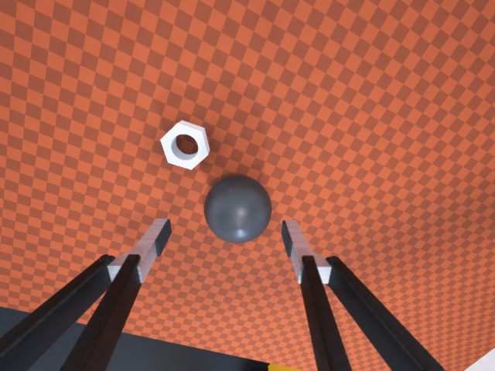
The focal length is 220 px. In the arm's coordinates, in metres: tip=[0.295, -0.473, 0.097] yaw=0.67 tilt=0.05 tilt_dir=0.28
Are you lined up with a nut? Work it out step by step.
Nut: at (176, 153)
Spot straight below the gripper: (227, 213)
Offset right in the image ≈ -0.049 m
Offset up in the image ≈ 0.038 m
Image right, in the arm's axes = (cos(yaw), sin(yaw)) = (cos(0.67), sin(0.67)) = (0.784, 0.621)
Image up, in the arm's axes = (-sin(yaw), cos(yaw)) = (-0.621, 0.784)
Move = offset right * image right + offset up * image up = -0.049 * (0.784, 0.621) + 0.038 * (-0.621, 0.784) = (-0.062, -0.001) m
Target = tip + move = (0.295, -0.473) + (-0.062, -0.001) = (0.233, -0.474) m
Distance to move = sqrt((-0.062)^2 + (-0.001)^2) = 0.062 m
Lined up (within 0.02 m)? 0.062 >= 0.02, so no
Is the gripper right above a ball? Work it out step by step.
Ball: at (237, 209)
Spot straight below the gripper: (227, 213)
Offset right in the image ≈ 0.009 m
Offset up in the image ≈ 0.003 m
Image right, in the arm's axes = (cos(yaw), sin(yaw)) = (cos(0.67), sin(0.67)) = (0.784, 0.621)
Image up, in the arm's axes = (-sin(yaw), cos(yaw)) = (-0.621, 0.784)
Move = offset right * image right + offset up * image up = 0.009 * (0.784, 0.621) + 0.003 * (-0.621, 0.784) = (0.005, 0.008) m
Target = tip + move = (0.295, -0.473) + (0.005, 0.008) = (0.300, -0.465) m
Distance to move = sqrt(0.005^2 + 0.008^2) = 0.009 m
Lined up (within 0.02 m)? 0.009 < 0.02, so yes
